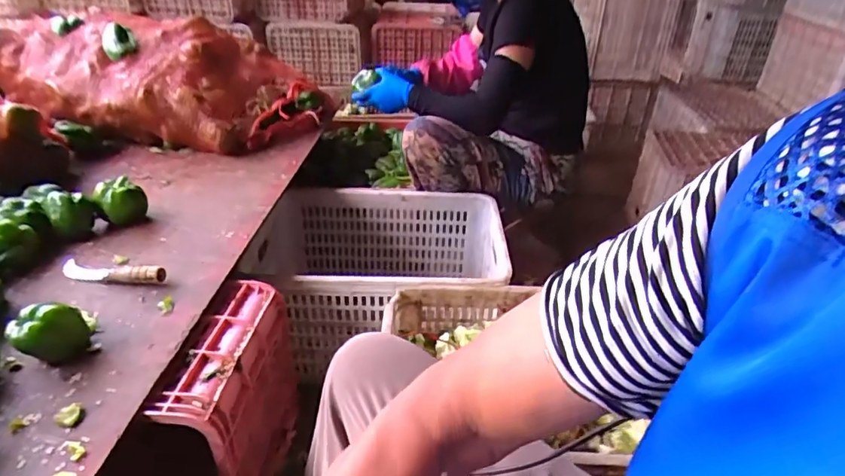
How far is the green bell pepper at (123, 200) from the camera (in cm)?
92.6
